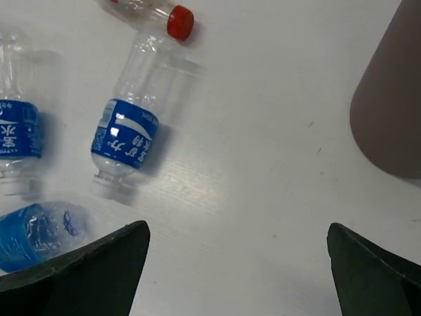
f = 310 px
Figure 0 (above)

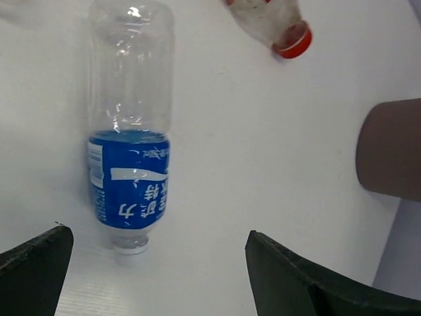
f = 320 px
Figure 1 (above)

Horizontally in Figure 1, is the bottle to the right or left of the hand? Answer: left
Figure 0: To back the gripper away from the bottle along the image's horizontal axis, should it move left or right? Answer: right
